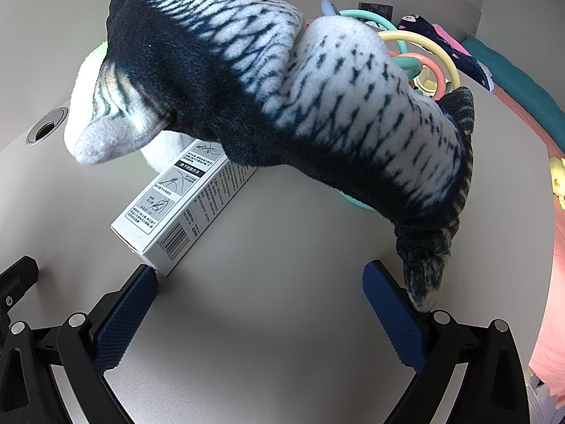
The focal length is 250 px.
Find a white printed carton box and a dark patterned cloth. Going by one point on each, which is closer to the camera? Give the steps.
White printed carton box: at (182, 207), depth ~ 12.6 cm
Dark patterned cloth: at (442, 44), depth ~ 41.7 cm
Compare the depths: 12.6 < 41.7
Answer: white printed carton box
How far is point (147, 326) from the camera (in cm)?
11.3
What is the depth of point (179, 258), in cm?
13.5
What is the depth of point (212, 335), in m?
0.111
